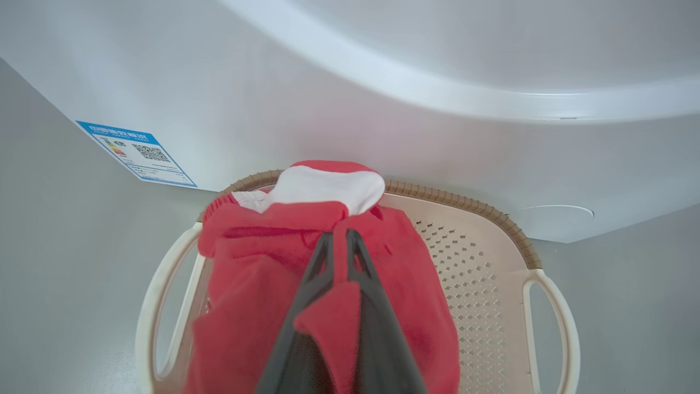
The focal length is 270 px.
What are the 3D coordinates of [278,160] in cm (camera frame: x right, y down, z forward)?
(-6.7, -3.1, 25.5)

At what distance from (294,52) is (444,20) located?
85 mm

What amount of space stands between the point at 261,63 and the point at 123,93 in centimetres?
11.0

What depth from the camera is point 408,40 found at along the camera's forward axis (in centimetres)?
15.7

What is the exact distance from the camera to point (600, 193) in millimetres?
267

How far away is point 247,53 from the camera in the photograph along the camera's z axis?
0.496 feet

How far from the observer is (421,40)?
15.7 centimetres

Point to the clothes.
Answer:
(246, 273)

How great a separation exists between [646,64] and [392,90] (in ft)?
0.51

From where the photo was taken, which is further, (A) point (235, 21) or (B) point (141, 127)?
(B) point (141, 127)

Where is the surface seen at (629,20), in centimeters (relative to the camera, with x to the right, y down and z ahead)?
(15.0, -9.3, 13.3)

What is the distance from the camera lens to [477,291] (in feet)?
0.88

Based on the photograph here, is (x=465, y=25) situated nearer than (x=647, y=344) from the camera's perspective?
Yes

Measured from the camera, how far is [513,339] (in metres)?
0.22

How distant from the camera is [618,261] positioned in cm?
39.1

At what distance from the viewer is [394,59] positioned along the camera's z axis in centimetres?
16.7

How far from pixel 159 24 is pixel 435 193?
22.8 cm
